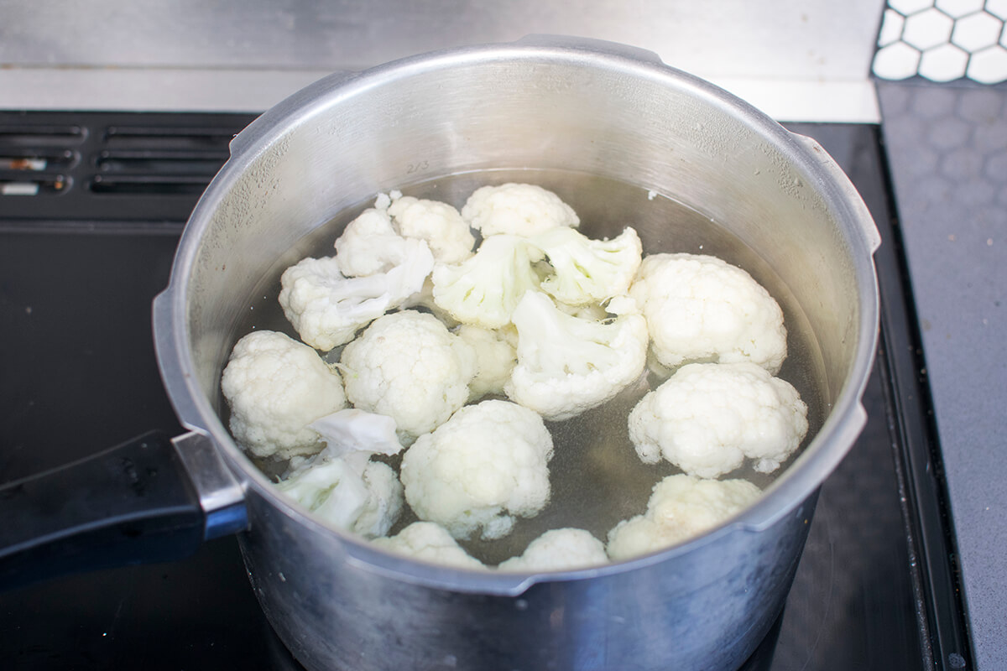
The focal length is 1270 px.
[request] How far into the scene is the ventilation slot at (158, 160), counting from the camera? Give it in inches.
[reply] 22 in
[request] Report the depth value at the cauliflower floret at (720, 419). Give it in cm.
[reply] 43 cm
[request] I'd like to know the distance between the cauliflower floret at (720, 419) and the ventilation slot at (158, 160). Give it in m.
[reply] 0.28 m
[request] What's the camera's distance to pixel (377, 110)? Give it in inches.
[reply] 18 in
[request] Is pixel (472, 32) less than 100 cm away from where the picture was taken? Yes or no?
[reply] yes
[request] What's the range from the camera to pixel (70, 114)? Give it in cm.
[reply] 57 cm
